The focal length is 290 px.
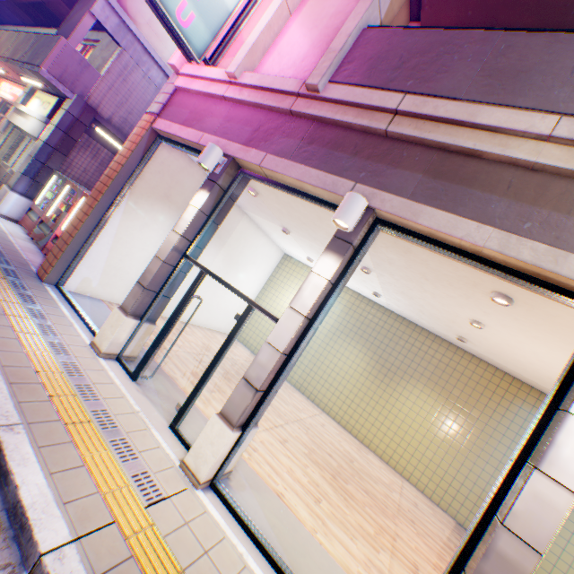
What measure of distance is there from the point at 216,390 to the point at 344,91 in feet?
20.7

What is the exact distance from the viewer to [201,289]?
1015 cm

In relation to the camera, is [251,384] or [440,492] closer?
[251,384]

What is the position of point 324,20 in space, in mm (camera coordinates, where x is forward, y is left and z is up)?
(5262, -682, 4892)

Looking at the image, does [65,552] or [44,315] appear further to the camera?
[44,315]

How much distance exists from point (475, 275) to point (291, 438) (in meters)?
5.12

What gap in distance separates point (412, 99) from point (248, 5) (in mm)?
5027

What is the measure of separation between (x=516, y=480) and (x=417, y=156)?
145 inches

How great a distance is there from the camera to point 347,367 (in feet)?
34.5

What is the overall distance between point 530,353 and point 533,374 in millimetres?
1933

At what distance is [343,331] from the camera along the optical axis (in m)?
11.0

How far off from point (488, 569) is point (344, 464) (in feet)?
16.6

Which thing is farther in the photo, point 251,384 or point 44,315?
point 44,315

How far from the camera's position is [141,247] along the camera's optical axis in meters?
7.72

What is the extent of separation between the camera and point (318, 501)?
16.2ft

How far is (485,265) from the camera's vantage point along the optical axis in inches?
129

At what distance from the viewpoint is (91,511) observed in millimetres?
2625

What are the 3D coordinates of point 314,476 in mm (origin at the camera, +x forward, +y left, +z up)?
(5629, -537, -3720)

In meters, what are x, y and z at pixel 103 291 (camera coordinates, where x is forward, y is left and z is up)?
(7.50, 4.79, -0.11)

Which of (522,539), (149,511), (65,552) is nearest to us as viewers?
(65,552)

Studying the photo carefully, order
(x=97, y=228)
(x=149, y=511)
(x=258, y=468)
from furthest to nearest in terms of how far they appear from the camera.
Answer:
(x=97, y=228), (x=258, y=468), (x=149, y=511)

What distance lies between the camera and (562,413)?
101 inches

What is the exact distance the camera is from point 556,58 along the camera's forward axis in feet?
10.6
